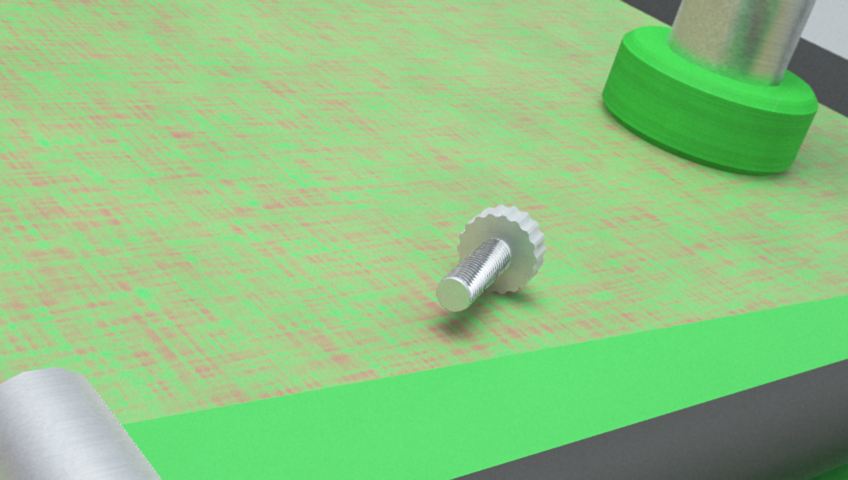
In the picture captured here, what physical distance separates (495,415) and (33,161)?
0.492 feet

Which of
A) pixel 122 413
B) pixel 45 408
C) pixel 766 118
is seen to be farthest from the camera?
pixel 766 118

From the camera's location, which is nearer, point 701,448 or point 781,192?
point 701,448

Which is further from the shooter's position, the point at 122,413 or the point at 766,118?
the point at 766,118

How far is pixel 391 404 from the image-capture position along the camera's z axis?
271 millimetres

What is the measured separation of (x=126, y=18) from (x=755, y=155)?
0.26 meters

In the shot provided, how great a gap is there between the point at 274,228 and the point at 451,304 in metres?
0.06

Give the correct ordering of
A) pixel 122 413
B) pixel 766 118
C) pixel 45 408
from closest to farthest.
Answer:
pixel 45 408
pixel 122 413
pixel 766 118

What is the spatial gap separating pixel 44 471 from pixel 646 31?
39.8cm

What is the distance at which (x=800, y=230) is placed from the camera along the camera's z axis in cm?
45.5

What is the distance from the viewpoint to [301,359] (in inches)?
10.95

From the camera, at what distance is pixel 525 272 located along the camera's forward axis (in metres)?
0.33

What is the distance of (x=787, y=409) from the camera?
0.27 meters

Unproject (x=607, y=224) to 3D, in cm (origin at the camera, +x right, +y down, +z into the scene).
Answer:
(6.4, -0.5, 40.6)

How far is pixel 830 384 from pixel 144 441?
0.16 m

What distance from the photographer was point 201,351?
0.884 ft

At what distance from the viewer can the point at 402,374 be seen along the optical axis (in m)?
0.28

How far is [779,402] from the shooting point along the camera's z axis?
0.887ft

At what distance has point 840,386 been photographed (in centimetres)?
28.7

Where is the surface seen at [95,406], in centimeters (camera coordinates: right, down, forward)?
(-5.6, 2.9, 20.1)

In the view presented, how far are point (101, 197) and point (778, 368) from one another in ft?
0.66

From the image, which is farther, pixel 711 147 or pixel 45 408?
pixel 711 147

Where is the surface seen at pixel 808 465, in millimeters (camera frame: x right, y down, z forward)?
(89, 52, 270)
